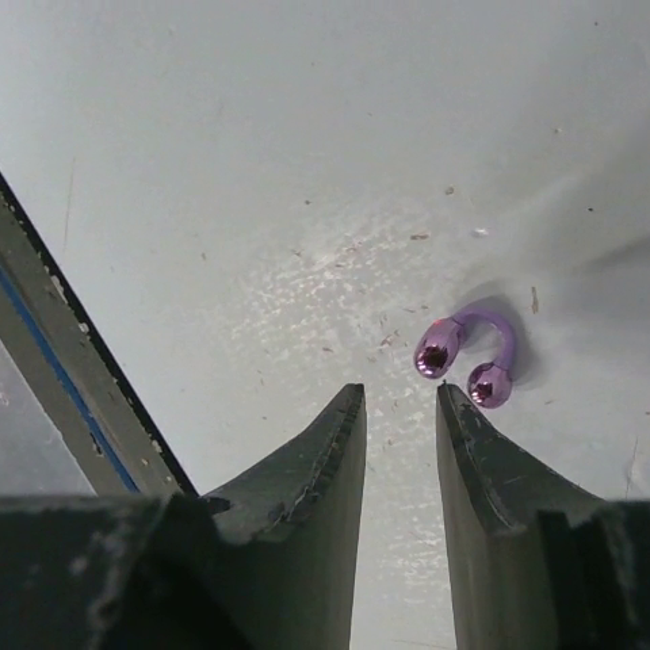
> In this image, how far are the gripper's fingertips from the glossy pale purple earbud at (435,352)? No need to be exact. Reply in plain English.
Roughly 0.02 meters.
